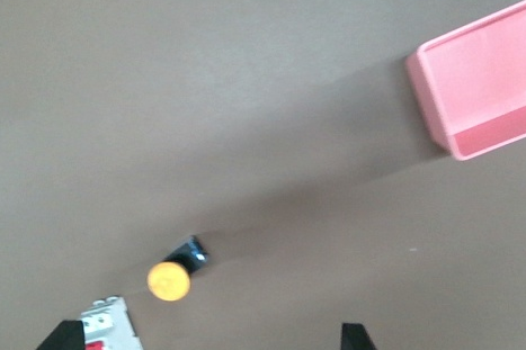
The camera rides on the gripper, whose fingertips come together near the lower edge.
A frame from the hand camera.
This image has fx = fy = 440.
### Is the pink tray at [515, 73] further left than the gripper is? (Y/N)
N

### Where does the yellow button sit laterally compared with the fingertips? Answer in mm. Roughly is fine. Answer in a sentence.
The left/right displacement of the yellow button relative to the tool tip is 59mm left.

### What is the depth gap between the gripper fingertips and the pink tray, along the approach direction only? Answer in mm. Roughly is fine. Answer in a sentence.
The approach-axis offset between the TCP and the pink tray is 282mm.

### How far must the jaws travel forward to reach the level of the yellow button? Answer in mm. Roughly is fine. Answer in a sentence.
The yellow button lies ahead of the gripper tips, along the gripper axis, by 242mm.

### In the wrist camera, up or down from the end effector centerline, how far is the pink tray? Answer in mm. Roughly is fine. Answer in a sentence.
Relative to where the jaws point in the wrist view, the pink tray is 130mm up.

